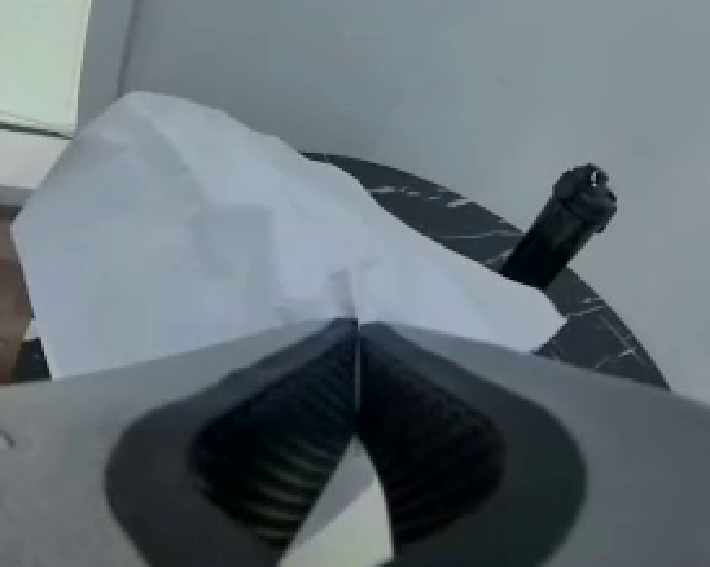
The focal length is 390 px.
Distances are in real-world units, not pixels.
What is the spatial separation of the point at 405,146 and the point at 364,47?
0.38 m

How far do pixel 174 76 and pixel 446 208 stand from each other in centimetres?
87.5

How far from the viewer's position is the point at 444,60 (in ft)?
3.68

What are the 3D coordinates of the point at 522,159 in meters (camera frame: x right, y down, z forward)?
(0.443, -0.302, 0.945)

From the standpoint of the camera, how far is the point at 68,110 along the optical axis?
1.21 meters

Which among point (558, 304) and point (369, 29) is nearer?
point (558, 304)

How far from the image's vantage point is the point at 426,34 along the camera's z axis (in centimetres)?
114.2

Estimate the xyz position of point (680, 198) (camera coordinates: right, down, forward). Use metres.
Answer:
(0.654, -0.119, 0.654)

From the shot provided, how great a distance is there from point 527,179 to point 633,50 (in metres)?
0.41

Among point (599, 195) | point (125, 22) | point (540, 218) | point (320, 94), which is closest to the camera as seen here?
point (599, 195)

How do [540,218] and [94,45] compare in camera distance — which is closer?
[540,218]

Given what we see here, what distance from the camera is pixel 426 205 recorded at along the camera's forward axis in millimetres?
675

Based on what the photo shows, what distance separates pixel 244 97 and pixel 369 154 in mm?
555

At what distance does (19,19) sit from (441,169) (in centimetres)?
154.0

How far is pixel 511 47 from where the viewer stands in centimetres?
90.6

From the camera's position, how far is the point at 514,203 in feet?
3.24

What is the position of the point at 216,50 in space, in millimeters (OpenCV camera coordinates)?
(-414, -647, 949)

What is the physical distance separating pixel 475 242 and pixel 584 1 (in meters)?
0.69

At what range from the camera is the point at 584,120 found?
787 millimetres

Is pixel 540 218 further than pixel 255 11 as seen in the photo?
No

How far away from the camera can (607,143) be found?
754mm

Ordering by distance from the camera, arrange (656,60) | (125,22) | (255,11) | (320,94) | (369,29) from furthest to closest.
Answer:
1. (320,94)
2. (369,29)
3. (255,11)
4. (125,22)
5. (656,60)

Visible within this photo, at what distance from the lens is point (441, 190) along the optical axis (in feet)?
2.42
